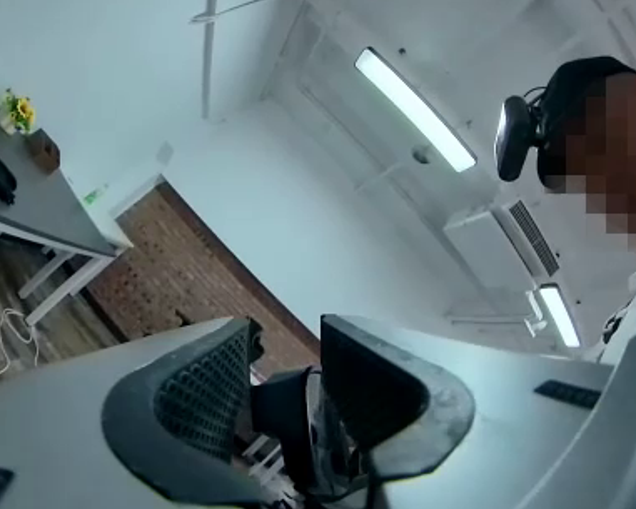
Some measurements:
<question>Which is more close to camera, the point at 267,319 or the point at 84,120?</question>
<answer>The point at 84,120</answer>
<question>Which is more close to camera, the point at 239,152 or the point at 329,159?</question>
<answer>The point at 239,152</answer>
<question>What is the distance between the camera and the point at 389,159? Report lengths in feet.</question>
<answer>8.6 feet</answer>
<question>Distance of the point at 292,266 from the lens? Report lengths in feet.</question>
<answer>8.9 feet</answer>
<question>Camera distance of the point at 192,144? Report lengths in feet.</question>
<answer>7.6 feet</answer>
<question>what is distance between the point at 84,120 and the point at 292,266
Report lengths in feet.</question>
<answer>7.4 feet</answer>
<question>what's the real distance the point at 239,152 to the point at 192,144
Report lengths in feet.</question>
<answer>1.7 feet</answer>
